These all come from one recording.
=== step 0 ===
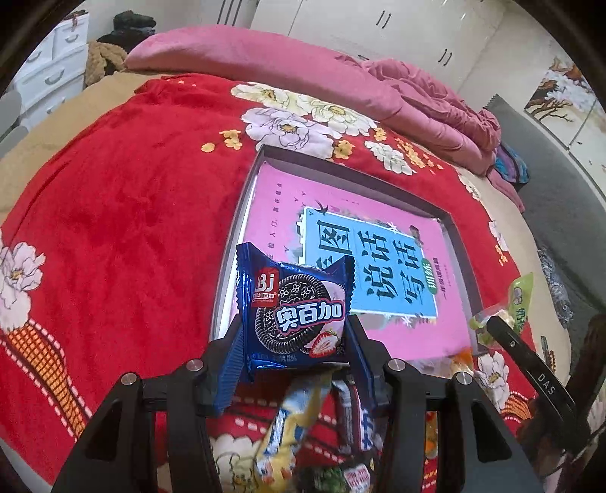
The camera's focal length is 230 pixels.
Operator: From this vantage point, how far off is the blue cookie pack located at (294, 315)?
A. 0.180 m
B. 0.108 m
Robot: B. 0.108 m
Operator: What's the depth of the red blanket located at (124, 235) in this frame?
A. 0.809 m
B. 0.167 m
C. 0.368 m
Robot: B. 0.167 m
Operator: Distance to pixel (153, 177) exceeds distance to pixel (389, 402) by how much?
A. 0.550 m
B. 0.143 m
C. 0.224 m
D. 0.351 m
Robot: B. 0.143 m
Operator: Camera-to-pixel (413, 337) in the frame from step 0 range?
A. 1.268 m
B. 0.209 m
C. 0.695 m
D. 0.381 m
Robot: B. 0.209 m
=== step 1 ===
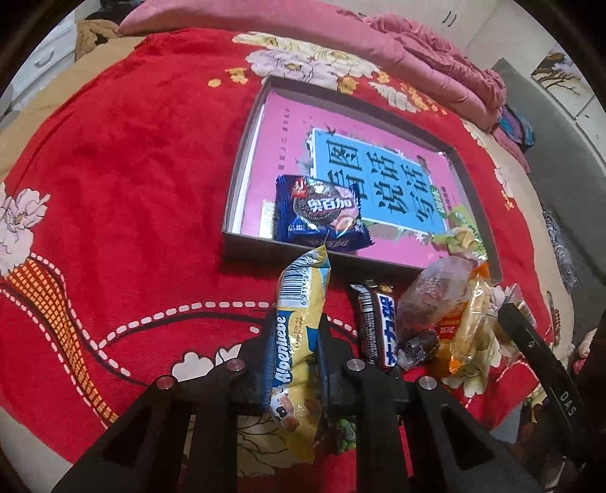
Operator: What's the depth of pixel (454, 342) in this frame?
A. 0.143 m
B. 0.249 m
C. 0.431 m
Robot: A. 0.143 m
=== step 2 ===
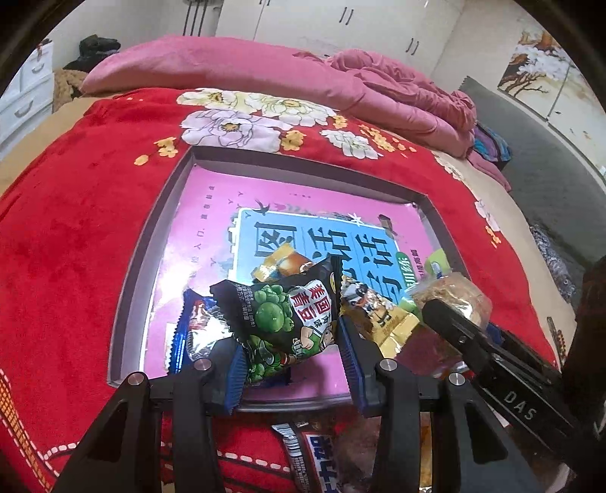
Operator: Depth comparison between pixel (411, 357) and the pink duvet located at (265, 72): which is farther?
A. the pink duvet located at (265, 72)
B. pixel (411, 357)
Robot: A. the pink duvet located at (265, 72)
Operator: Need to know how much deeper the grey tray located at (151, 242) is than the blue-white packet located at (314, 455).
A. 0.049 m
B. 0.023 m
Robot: A. 0.049 m
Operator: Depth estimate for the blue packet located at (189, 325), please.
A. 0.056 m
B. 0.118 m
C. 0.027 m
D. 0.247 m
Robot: B. 0.118 m
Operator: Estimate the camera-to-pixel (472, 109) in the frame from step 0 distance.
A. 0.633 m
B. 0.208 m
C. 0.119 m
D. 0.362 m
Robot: A. 0.633 m
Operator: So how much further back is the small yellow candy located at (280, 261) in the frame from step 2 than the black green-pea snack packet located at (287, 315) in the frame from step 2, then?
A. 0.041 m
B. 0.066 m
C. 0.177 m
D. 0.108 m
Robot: B. 0.066 m
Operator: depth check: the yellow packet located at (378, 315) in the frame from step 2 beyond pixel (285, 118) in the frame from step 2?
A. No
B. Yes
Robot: A. No
